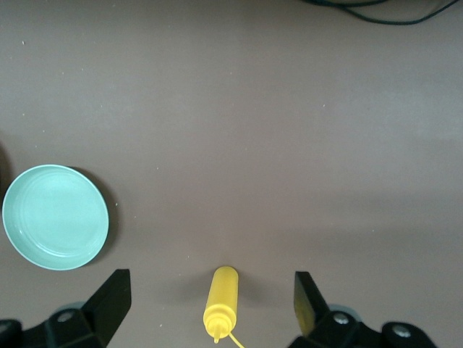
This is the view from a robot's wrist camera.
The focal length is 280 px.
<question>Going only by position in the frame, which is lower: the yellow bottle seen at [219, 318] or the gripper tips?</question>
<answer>The yellow bottle seen at [219, 318].</answer>
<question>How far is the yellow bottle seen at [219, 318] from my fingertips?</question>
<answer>260 mm.</answer>
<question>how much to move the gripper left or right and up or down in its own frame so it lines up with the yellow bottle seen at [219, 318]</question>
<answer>6 mm to the left, 162 mm down.</answer>
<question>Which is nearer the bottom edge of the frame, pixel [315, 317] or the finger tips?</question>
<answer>Pixel [315, 317].</answer>
